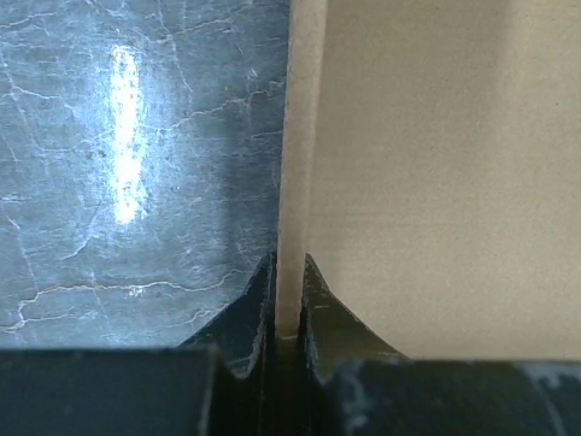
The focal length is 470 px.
Let me know the depth of the paper box at 480,157. Use cm.
14.6
please estimate depth for the surface at 110,65
Use cm.
13.1
In this photo, does the surface at 415,302 lie less than 40 cm from the point the shot was taken from? (Y/N)
Y
How far are the surface at 110,65 and the surface at 444,348 from each other? Use cm.
14.4
